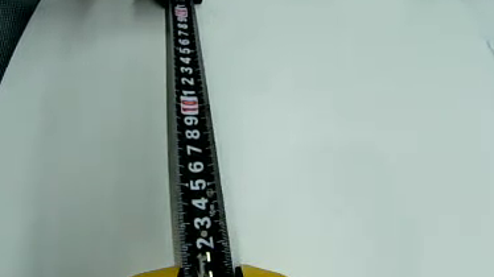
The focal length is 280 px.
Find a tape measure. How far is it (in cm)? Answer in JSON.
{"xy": [204, 255], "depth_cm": 11.6}
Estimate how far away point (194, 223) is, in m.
0.126
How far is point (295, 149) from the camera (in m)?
0.163
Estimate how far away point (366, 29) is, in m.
0.217
